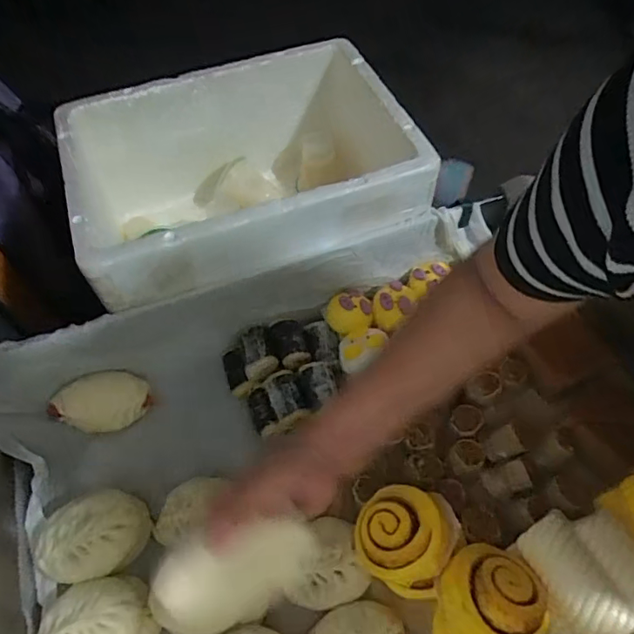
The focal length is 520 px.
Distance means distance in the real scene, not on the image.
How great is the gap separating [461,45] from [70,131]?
20.21 inches

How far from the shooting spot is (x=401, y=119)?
0.687 m

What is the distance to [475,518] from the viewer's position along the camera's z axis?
583mm

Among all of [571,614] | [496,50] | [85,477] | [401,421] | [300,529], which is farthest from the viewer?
[85,477]

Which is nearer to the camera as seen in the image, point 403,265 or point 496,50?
point 496,50

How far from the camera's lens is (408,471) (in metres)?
0.615

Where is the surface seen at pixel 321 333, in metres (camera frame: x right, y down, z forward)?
(0.007, 0.023, 0.729)

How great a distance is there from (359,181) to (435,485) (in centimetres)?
37.5

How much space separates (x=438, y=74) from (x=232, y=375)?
0.457m

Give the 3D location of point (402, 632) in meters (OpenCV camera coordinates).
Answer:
(0.090, 0.331, 0.541)

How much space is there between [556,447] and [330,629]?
33.5cm

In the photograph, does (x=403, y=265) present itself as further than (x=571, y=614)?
Yes

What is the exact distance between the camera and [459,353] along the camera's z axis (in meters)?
0.451

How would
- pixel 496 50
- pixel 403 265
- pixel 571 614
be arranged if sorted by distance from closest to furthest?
1. pixel 571 614
2. pixel 496 50
3. pixel 403 265

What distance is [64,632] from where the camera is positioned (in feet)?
1.676

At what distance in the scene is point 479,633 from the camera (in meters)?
0.486

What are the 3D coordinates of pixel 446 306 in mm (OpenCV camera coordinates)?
(115, -10, 458)

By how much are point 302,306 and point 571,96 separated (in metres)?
0.460

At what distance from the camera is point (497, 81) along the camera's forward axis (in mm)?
625

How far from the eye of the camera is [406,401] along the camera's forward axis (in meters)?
0.447

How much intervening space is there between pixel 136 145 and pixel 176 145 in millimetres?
64

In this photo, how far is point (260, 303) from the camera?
0.704m

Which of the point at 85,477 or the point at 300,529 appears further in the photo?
the point at 85,477
